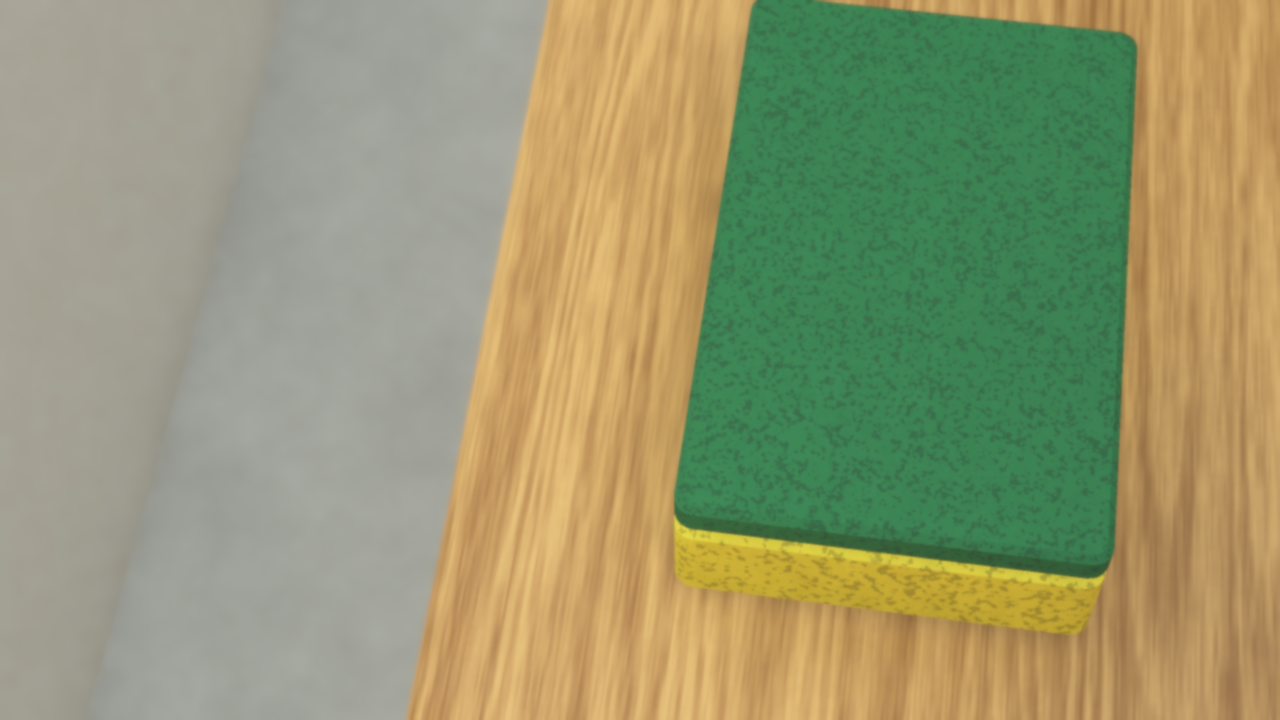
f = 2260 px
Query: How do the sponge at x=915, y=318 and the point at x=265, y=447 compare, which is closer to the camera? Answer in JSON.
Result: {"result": "sponge at x=915, y=318"}
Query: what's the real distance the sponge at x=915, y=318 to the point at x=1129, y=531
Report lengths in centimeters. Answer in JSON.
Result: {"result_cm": 4.4}
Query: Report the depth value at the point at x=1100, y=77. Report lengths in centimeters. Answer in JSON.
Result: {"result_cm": 32.4}
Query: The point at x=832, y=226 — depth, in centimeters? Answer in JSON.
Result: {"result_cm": 31.1}
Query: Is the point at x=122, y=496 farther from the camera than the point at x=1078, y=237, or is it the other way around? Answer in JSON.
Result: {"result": "point at x=122, y=496"}
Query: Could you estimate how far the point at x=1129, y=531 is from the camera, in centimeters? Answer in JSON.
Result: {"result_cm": 31.4}
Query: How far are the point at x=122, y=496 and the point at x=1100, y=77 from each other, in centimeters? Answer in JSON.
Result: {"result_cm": 87.9}
